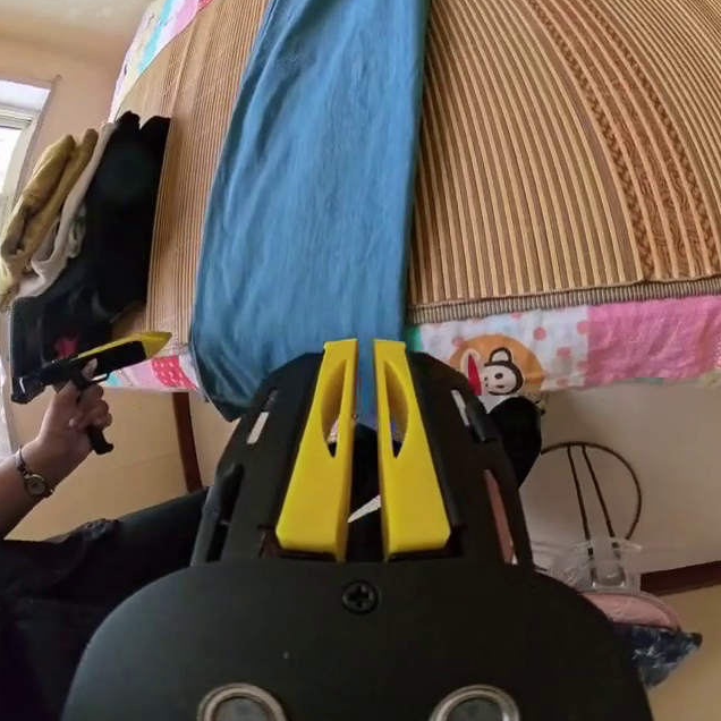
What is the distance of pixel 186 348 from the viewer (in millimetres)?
351

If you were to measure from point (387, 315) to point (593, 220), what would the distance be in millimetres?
141

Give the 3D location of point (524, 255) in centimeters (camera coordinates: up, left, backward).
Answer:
(6.1, -9.7, -16.7)

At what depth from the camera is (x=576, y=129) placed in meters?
0.141

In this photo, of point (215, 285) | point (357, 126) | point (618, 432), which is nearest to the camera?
point (357, 126)

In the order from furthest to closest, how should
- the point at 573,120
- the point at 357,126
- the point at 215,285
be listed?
the point at 215,285 > the point at 357,126 > the point at 573,120

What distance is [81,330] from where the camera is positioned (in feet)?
1.407

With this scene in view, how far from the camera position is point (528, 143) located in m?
0.158

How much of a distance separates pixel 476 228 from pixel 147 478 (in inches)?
70.71

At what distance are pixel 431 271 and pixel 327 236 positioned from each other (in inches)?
3.32

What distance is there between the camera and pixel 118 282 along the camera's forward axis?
398mm

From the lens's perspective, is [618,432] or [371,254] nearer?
[371,254]

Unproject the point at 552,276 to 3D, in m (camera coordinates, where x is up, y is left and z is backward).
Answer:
(0.048, -0.110, -0.159)

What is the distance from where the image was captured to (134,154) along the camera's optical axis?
0.376 m

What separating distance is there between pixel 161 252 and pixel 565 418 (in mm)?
905

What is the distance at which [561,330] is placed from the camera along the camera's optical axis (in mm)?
162

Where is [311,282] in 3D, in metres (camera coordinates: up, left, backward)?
(0.059, 0.037, -0.234)

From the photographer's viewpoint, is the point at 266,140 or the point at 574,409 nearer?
the point at 266,140

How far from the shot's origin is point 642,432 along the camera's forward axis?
1.952 ft

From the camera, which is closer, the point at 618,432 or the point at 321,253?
the point at 321,253

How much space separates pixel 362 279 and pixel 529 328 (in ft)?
0.370

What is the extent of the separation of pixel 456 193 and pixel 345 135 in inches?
4.13

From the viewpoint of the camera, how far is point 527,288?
16.7cm
